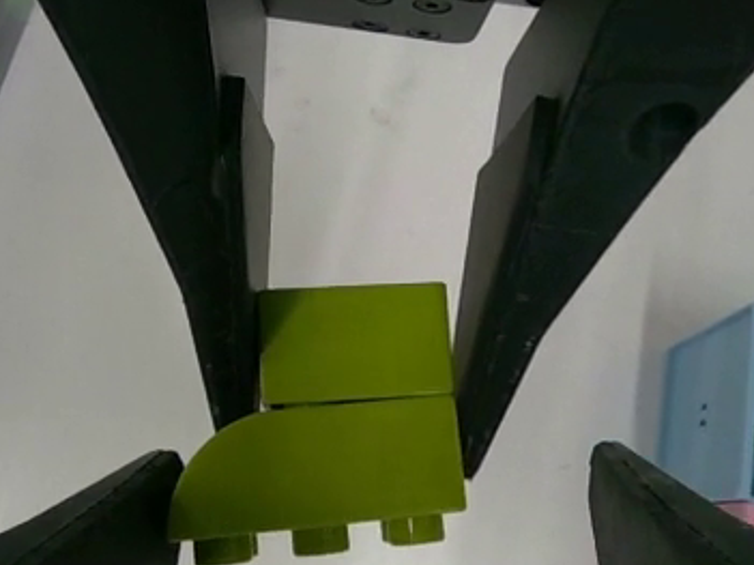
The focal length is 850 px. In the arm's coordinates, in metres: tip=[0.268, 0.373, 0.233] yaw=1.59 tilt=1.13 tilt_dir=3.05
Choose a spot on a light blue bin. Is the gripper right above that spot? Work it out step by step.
Light blue bin: at (716, 368)
Going straight down, the gripper lands at: (387, 468)
Gap right in the picture ≈ 0.158 m
Gap up in the picture ≈ 0.058 m
Picture right, in the arm's axes = (cos(yaw), sin(yaw)) = (cos(1.59), sin(1.59)) = (-0.019, 1.000)
Picture up, in the arm's axes = (-sin(yaw), cos(yaw)) = (-1.000, -0.019)
Move = gap right × picture right + gap up × picture up = 0.158 × (-0.019, 1.000) + 0.058 × (-1.000, -0.019) = (-0.061, 0.157) m
Target = tip + move = (0.268, 0.373) + (-0.061, 0.157) = (0.207, 0.530) m
Distance to move = √((-0.061)² + 0.157²) = 0.168 m
Lined up (within 0.02 m)? 0.168 ≥ 0.02, so no
